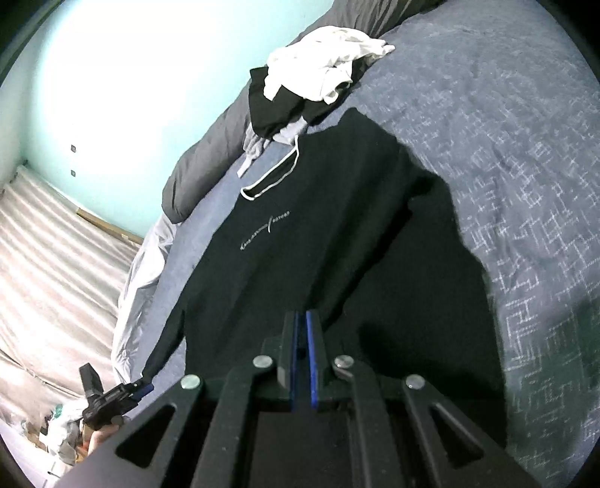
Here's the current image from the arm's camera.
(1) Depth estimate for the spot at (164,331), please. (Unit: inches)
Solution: About 20.5 in from the camera.
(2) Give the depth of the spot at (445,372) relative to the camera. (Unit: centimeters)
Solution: Roughly 9.8 cm.
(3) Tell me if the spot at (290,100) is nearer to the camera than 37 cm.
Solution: No.
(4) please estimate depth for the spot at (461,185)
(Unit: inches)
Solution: Somewhere near 5.6 in.
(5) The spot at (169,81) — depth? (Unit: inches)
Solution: Looks like 31.5 in.
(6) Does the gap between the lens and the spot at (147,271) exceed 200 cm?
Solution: No.
